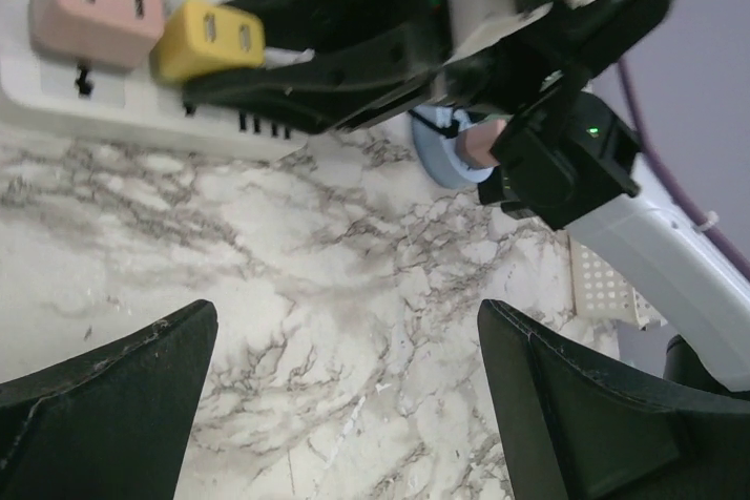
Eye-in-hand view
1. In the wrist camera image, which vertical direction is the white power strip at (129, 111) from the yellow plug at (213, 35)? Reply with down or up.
down
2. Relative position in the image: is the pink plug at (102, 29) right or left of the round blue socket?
left
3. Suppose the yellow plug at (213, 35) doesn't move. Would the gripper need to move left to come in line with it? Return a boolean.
true
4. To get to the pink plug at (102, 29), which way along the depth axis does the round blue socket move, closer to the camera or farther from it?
closer
